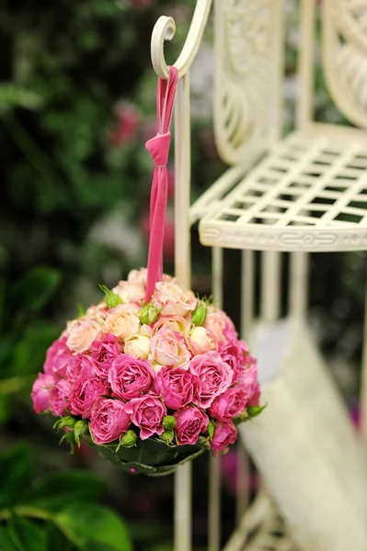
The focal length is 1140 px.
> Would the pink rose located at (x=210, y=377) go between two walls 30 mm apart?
No
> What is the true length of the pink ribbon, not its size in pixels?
About 217 mm
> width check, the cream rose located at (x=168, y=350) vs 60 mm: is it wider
No
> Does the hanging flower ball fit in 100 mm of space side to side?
No
